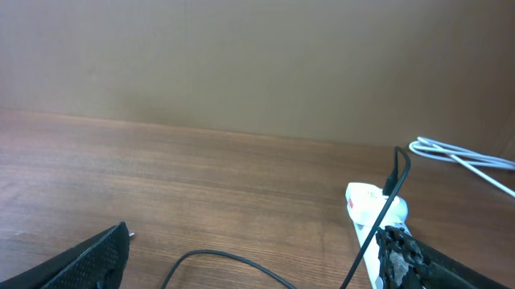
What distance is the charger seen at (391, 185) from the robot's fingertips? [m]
around 0.299 m

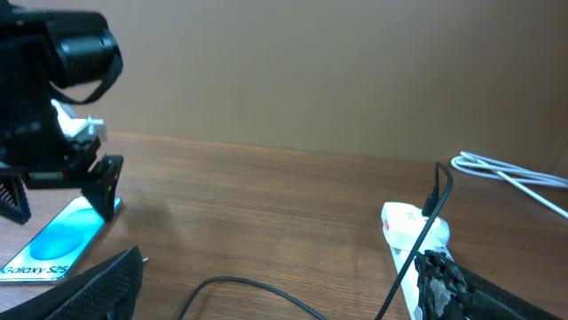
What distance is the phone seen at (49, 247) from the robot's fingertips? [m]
around 0.358 m

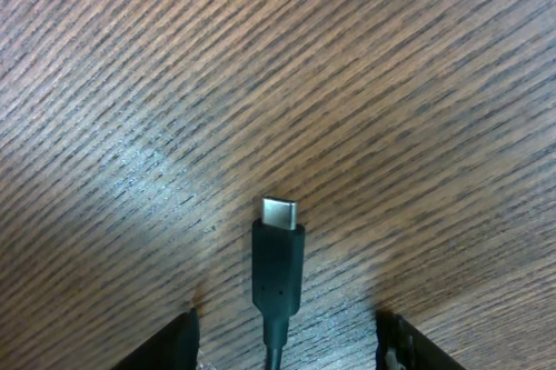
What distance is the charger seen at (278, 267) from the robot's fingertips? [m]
around 0.020 m

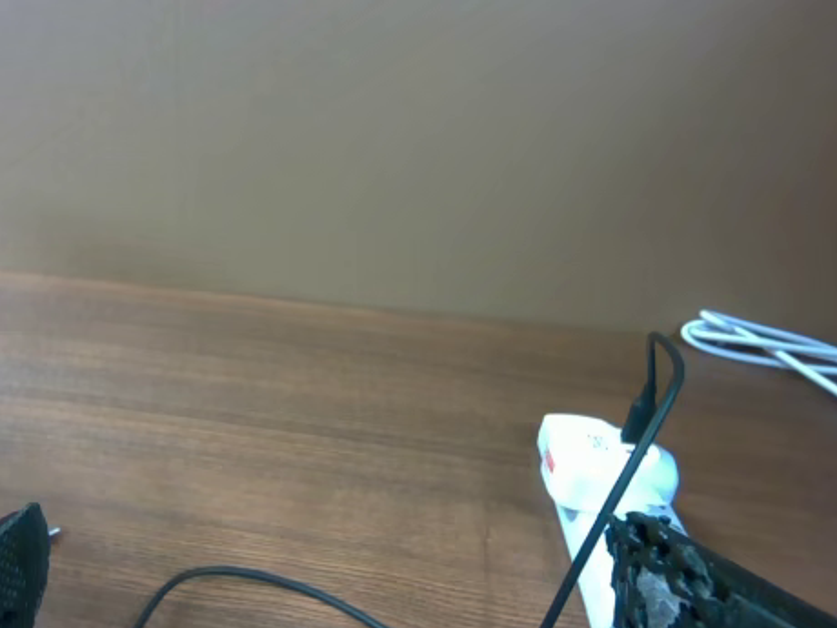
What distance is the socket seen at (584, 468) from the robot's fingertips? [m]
around 0.280 m

